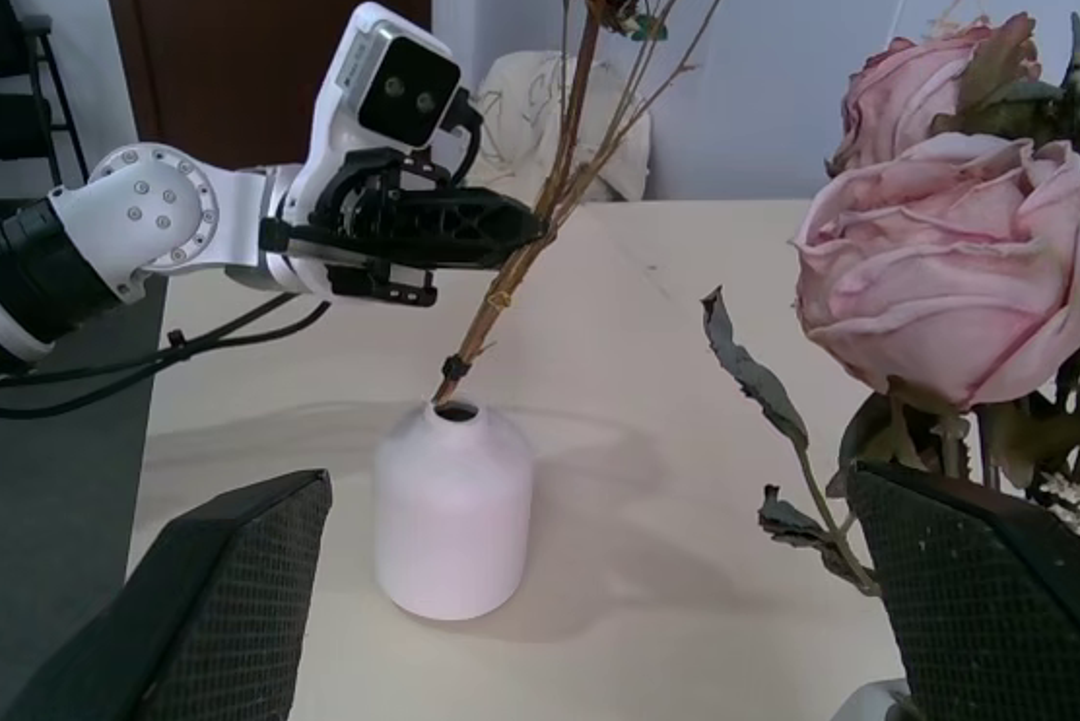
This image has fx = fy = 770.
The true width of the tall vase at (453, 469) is 6.9 centimetres.
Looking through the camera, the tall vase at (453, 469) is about 32.5 centimetres away.
